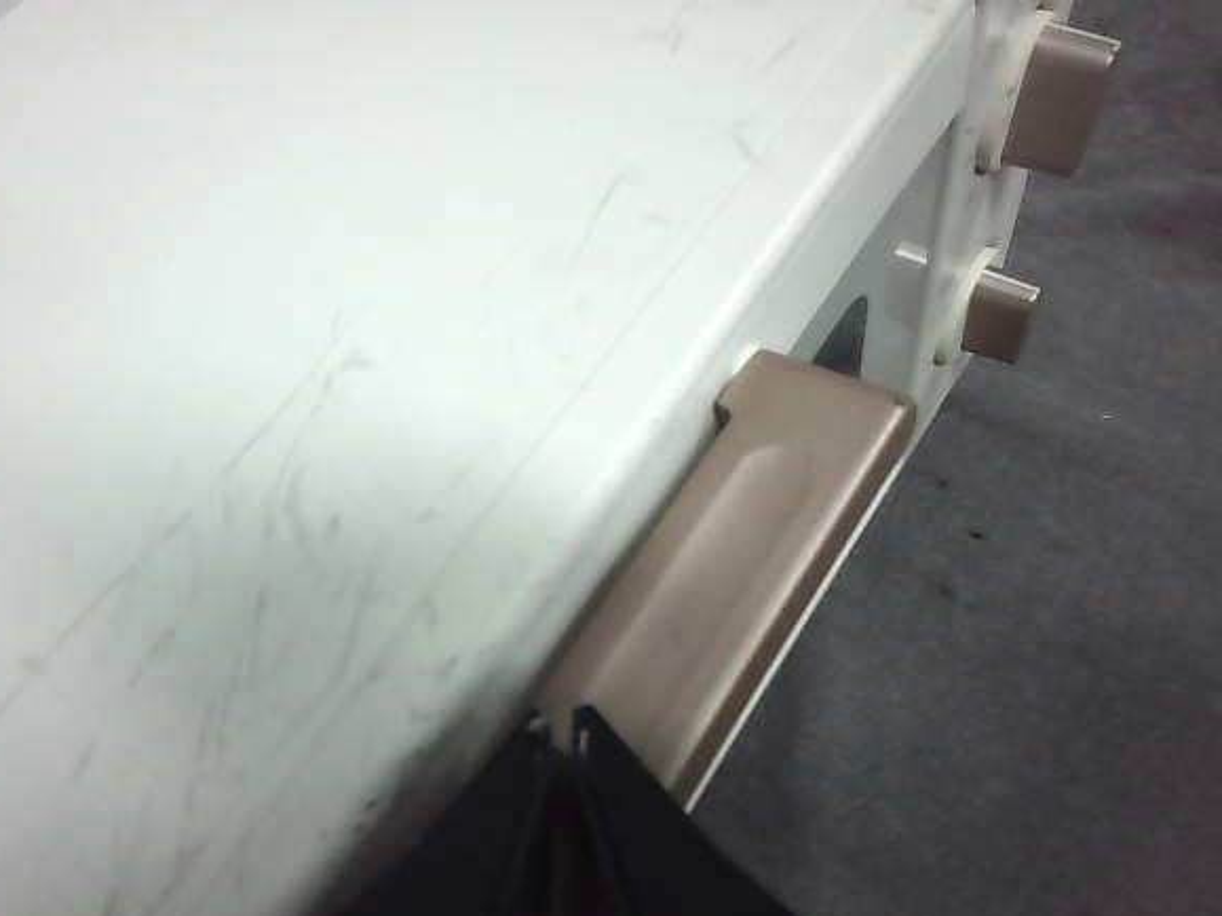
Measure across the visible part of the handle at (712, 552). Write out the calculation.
Physical size ≈ 2.5 cm
Edges: (659, 520), (807, 610)
Size in pixels = √((807 - 659)² + (610 - 520)²) = 173 px
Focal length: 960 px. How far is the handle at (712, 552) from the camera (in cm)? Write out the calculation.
Depth = focal length · physical size / size in pixels = 960 · 2.5 / 173 = 13.9 cm
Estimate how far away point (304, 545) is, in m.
0.14
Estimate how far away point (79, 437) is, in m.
0.16
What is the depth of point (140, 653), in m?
0.14
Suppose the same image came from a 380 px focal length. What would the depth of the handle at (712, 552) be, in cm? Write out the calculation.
Depth = focal length · physical size / size in pixels = 380 · 2.5 / 173 = 5.5 cm
